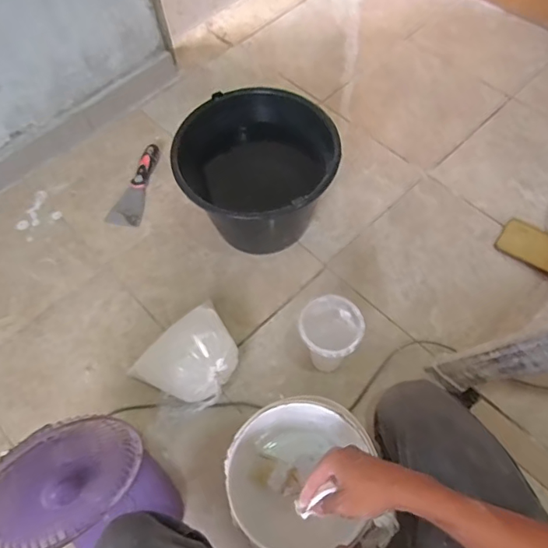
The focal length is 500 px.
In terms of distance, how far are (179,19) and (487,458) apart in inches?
51.74

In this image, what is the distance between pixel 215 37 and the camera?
1.220 meters

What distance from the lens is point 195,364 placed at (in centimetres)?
75.0

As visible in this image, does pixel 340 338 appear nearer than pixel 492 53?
Yes

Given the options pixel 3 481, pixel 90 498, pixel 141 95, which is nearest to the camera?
pixel 3 481

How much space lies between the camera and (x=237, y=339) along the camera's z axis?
864 millimetres

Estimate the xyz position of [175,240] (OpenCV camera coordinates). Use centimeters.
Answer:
(-19.0, -6.4, 96.0)

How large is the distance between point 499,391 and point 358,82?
724mm

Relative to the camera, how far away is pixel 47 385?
0.829 meters

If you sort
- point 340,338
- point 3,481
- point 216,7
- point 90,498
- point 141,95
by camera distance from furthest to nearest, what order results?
point 216,7 → point 141,95 → point 340,338 → point 90,498 → point 3,481

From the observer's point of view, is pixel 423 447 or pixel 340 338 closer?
pixel 423 447

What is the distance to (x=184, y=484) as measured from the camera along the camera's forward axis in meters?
0.757

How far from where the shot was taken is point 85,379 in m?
0.832

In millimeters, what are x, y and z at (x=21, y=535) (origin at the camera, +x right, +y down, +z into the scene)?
(-292, 303, 575)

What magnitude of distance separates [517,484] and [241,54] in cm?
105.5

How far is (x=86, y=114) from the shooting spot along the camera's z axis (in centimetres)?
105.6

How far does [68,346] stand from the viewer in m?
0.864

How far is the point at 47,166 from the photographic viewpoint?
104.4cm

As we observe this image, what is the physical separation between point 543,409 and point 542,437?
43 millimetres

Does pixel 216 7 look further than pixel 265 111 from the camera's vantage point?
Yes

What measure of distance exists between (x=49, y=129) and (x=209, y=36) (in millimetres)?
458

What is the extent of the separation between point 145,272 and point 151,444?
313 mm

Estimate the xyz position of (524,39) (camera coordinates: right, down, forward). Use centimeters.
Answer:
(57.6, -54.0, 114.5)
